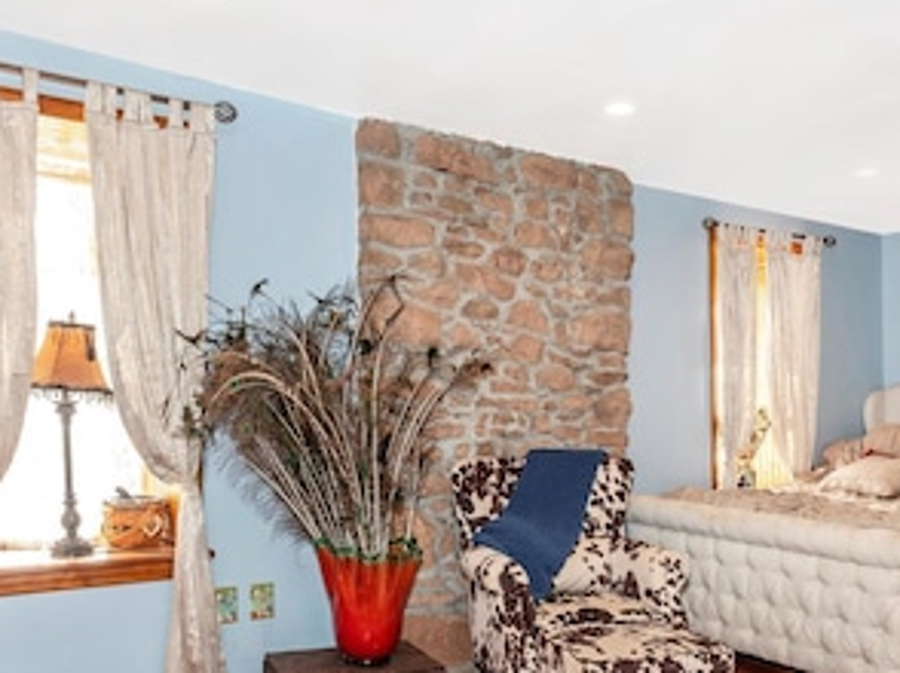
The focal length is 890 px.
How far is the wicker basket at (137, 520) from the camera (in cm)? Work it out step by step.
Endpoints: (101, 523), (172, 523)
Real span ≈ 26.7 cm
Span in the image = 172 - 101 = 71 px
Distance from the camera = focal length · real span / span in the image = 890 · 26.7 / 71 = 334.7 cm
